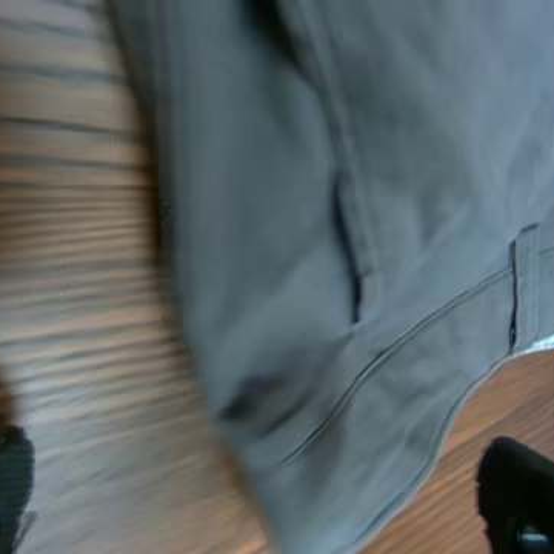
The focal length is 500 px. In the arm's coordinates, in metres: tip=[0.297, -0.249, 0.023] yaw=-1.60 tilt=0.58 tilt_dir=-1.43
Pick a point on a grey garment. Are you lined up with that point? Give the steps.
Grey garment: at (439, 156)
Going straight down, the gripper lands at: (179, 374)
Error right in the picture ~ 0.080 m
Error up in the picture ~ 0.047 m
Picture right, in the arm's axes = (cos(yaw), sin(yaw)) = (cos(-1.60), sin(-1.60)) = (-0.029, -1.000)
Picture up, in the arm's axes = (-sin(yaw), cos(yaw)) = (1.000, -0.029)
Move = error right * picture right + error up * picture up = 0.080 * (-0.029, -1.000) + 0.047 * (1.000, -0.029) = (0.045, -0.081) m
Target = tip + move = (0.297, -0.249) + (0.045, -0.081) = (0.342, -0.330) m
Length of the move = sqrt(0.045**2 + (-0.081)**2) = 0.093 m
Lined up (within 0.02 m)? 0.093 >= 0.02, so no
